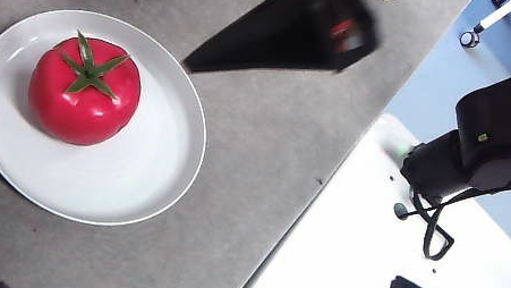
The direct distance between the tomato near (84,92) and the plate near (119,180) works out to 8.1 cm.
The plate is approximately 18.8 cm in width.
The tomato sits 36.6 cm from the camera.
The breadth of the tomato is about 8.1 cm.
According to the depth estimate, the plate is 41.3 cm from the camera.
